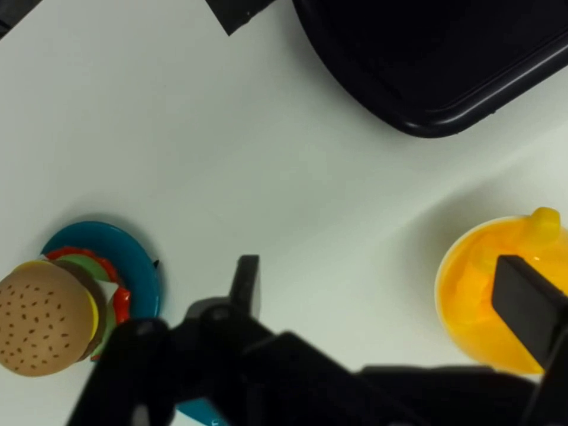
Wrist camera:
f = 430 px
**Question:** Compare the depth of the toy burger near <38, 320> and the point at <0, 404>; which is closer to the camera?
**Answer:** toy burger near <38, 320>

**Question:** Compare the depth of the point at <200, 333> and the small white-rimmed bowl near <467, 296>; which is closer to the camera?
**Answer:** point at <200, 333>

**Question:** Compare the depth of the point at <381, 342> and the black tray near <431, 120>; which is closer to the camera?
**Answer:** black tray near <431, 120>

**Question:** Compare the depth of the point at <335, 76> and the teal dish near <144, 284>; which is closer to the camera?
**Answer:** point at <335, 76>

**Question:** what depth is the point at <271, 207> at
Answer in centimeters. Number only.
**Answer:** 27.7

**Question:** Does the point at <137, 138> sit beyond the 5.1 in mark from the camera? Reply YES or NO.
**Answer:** YES.

